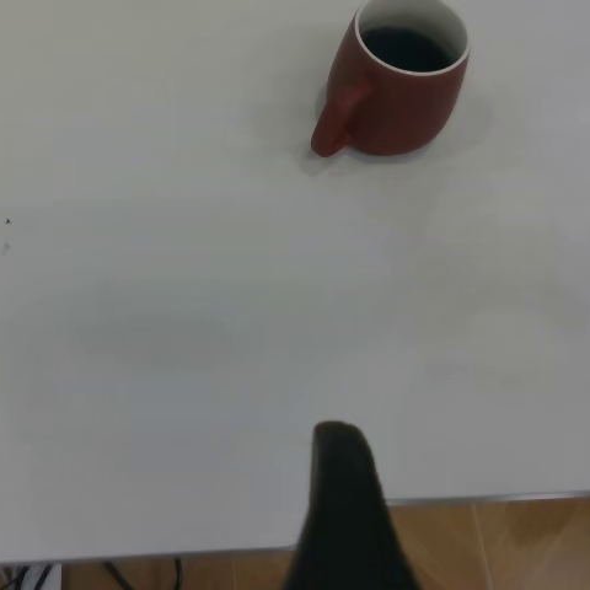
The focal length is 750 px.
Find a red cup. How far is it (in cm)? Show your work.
Location: (395, 80)
Edge pixels: (332, 64), (456, 99)
Apparent size = √((456 − 332)² + (99 − 64)²) = 129 px
Actual size ≈ 8.8 cm
Distance = focal length × actual size / apparent size = 750 × 8.8 / 129 = 51.2 cm
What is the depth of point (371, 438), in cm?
47.8
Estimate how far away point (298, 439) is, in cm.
11.8
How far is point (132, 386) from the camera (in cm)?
48.9
